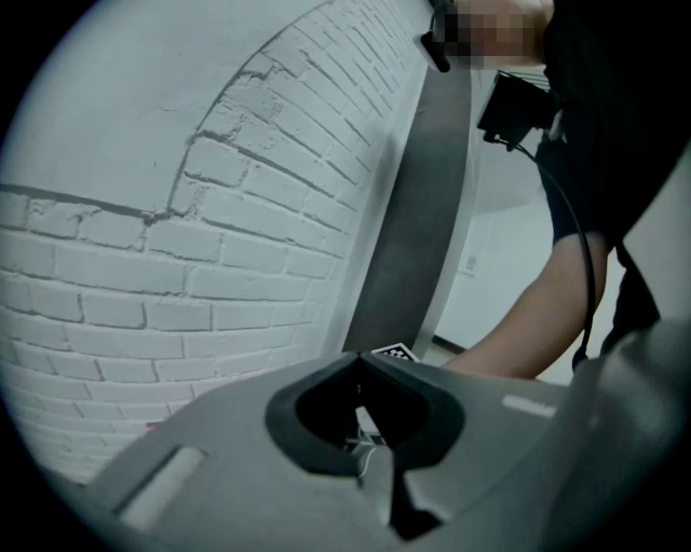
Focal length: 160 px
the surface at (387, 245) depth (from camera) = 45.1 centimetres
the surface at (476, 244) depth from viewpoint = 227.5 centimetres
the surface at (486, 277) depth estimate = 213.4 centimetres
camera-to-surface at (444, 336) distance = 244.5 centimetres
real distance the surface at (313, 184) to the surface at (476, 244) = 295.2 centimetres
